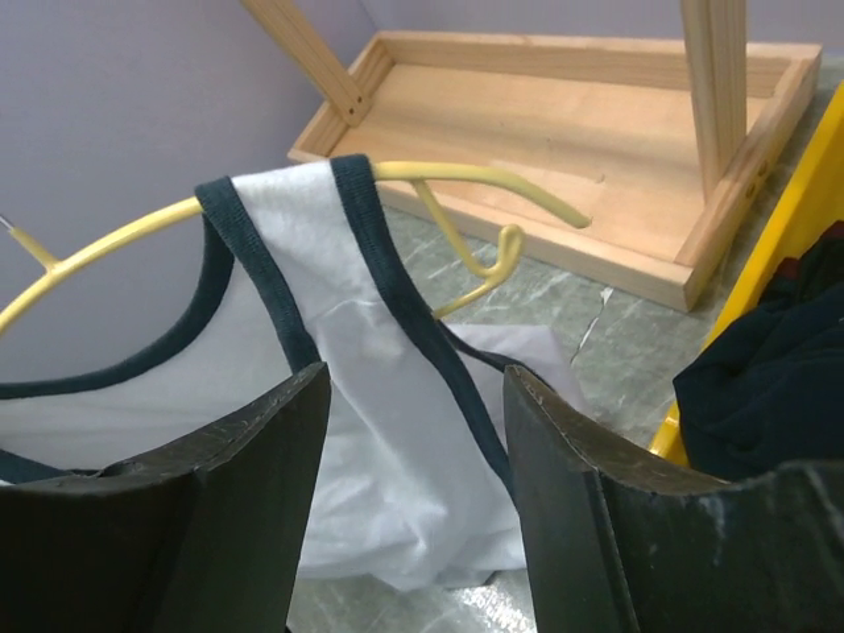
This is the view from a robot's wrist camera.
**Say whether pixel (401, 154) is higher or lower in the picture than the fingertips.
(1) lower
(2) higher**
2

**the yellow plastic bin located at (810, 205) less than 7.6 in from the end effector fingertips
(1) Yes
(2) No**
2

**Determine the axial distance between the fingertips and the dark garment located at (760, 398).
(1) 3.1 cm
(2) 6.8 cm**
2

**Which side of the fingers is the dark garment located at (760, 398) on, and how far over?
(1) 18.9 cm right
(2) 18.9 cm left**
1

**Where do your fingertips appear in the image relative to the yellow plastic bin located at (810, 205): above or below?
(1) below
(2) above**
1

